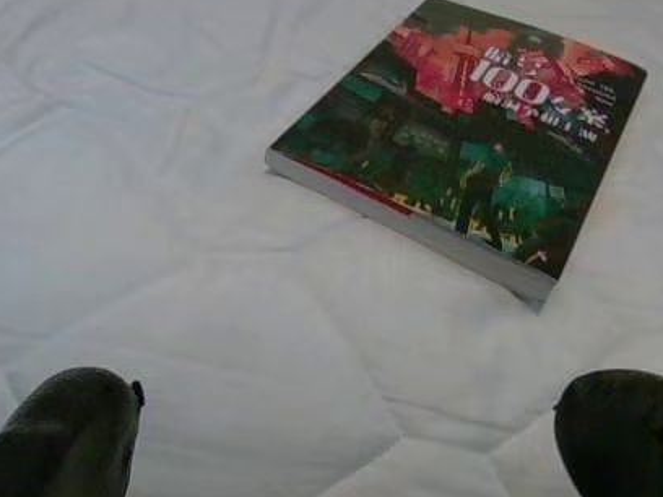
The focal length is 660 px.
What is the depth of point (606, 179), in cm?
33.9
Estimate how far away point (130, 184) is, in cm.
28.9
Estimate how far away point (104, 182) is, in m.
0.287
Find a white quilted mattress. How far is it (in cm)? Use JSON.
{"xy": [31, 192], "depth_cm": 27.8}
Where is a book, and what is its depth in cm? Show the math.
Position in the image: (472, 132)
Edges: (354, 68), (595, 189)
Apparent span = √((595 − 354)² + (189 − 68)²) = 270 px
Physical span ≈ 13.8 cm
Distance = focal length × physical span / apparent span = 660 × 13.8 / 270 = 33.7 cm
